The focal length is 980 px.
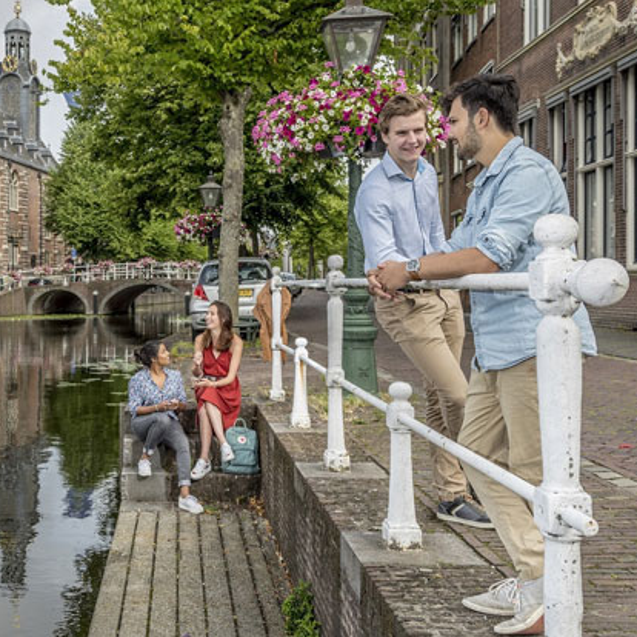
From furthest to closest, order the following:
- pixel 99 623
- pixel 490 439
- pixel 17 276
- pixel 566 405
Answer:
1. pixel 17 276
2. pixel 99 623
3. pixel 490 439
4. pixel 566 405

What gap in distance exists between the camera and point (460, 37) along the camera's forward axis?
92.7 ft

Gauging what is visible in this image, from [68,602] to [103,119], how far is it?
21.9 meters

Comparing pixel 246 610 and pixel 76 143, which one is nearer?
pixel 246 610

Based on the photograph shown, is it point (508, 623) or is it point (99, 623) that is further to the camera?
point (99, 623)

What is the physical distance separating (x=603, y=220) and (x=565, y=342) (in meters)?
15.5

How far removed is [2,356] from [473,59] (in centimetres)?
1431

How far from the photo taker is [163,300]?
69633 millimetres

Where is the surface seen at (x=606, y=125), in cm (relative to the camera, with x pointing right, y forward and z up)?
(500, 1678, 335)

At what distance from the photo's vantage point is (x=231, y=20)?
13.7 meters

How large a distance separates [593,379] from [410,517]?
6.46 meters

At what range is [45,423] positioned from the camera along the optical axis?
12.5 metres

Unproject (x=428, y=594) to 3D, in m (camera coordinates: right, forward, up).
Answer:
(0.34, 3.10, -0.86)

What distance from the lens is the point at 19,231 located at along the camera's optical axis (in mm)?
76472

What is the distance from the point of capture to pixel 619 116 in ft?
52.4

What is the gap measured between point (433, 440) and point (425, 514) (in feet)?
4.23

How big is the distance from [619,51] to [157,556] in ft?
40.5

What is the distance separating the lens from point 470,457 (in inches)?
107

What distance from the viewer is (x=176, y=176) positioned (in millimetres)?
25960

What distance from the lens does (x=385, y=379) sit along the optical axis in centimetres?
980

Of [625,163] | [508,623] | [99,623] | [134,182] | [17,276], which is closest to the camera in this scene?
[508,623]

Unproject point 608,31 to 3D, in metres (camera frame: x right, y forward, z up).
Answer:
(4.91, 16.30, 4.85)

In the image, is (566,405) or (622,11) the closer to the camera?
(566,405)
